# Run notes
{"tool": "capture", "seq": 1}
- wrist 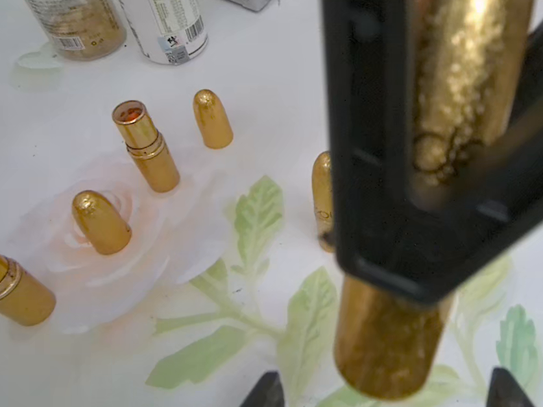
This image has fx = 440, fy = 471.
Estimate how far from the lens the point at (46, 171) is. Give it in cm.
32.7 cm or so.
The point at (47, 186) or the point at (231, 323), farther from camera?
the point at (47, 186)
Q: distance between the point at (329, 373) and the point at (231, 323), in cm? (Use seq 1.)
approx 5.8 cm
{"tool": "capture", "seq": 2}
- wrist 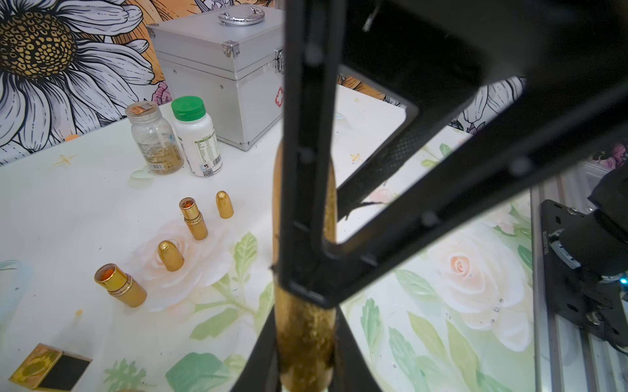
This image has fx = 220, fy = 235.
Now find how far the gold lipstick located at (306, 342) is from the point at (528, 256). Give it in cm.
approx 39.2 cm
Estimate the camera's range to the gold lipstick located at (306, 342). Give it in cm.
Depth: 7.1 cm.
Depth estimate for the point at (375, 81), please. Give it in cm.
Estimated at 8.1 cm.
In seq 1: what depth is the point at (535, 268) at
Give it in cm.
About 23.2 cm.
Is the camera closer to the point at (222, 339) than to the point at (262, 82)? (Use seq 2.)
Yep.
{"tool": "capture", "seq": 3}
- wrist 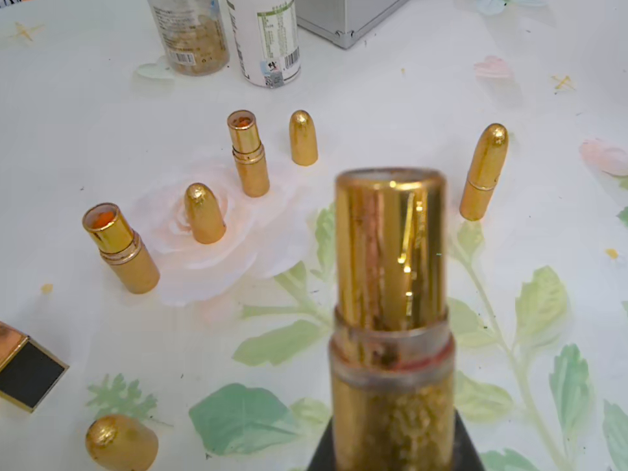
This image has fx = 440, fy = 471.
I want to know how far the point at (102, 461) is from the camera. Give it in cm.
About 21.2 cm.
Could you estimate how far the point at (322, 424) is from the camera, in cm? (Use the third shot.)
About 23.5 cm from the camera.
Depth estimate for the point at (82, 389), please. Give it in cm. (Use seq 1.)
The point at (82, 389) sits about 25.1 cm away.
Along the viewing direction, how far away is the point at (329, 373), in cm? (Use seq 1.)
Estimated at 22.9 cm.
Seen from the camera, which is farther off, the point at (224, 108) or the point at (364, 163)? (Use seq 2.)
The point at (224, 108) is more distant.
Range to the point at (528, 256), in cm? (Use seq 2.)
It's roughly 30.7 cm from the lens.
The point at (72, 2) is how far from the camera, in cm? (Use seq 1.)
It's about 34.2 cm away.
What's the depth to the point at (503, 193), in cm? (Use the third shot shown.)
It's 30.3 cm away.
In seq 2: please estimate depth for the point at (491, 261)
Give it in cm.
29.8 cm or so.
